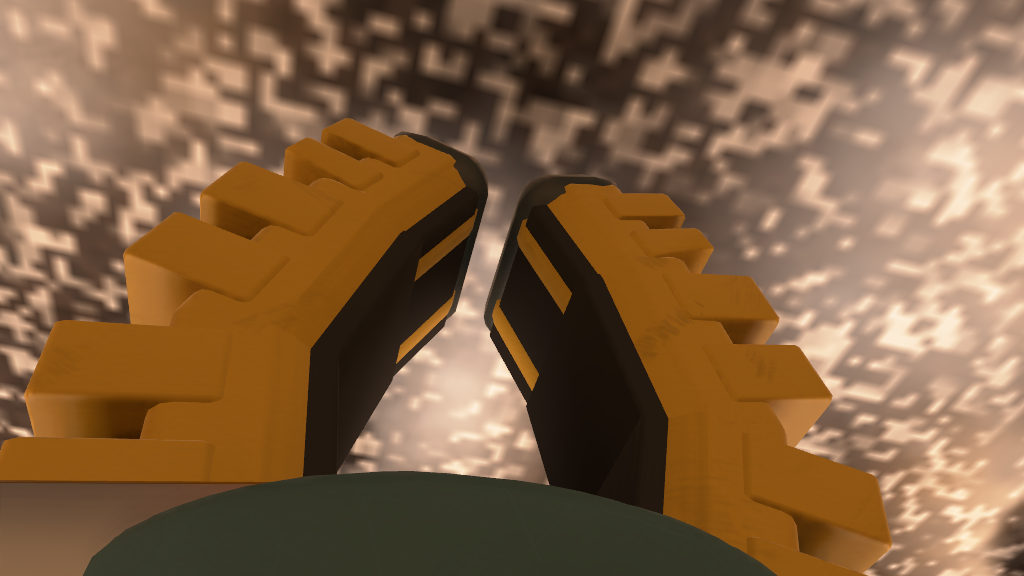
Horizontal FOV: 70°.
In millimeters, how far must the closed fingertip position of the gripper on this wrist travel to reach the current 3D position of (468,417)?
85

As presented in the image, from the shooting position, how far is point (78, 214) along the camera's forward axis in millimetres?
155

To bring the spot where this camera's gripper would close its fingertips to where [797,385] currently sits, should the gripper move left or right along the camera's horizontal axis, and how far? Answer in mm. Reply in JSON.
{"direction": "right", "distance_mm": 39}

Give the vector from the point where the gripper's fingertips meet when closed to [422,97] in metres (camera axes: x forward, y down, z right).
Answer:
(0.018, -0.033, -0.012)

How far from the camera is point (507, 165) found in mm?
145

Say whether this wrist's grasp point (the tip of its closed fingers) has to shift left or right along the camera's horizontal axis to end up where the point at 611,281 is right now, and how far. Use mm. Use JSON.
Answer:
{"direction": "right", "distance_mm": 18}

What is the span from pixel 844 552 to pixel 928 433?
14.1 centimetres

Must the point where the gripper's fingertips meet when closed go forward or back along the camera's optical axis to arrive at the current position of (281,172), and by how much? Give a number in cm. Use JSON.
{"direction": "forward", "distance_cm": 2.9}

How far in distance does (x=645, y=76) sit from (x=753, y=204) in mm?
37

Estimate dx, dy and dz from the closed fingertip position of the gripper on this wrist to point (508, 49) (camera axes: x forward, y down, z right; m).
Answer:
(0.012, -0.040, 0.004)

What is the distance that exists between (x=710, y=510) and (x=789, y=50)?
0.298 ft

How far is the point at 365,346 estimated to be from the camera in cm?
8.7

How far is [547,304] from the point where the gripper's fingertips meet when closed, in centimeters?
1.5

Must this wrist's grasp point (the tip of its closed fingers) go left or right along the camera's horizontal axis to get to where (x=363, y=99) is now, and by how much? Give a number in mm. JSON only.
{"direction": "left", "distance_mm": 24}

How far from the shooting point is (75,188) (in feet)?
0.496

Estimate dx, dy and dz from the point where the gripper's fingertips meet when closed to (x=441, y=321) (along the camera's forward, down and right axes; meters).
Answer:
(0.005, 0.009, -0.007)

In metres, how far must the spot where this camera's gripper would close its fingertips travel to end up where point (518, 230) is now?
0.009

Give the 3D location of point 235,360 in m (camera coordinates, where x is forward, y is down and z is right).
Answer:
(0.070, 0.007, -0.027)

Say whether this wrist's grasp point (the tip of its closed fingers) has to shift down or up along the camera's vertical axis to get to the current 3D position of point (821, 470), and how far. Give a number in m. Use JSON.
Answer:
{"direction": "down", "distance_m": 0.023}

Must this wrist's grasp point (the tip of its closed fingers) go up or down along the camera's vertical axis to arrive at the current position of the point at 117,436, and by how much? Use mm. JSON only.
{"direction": "down", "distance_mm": 17}
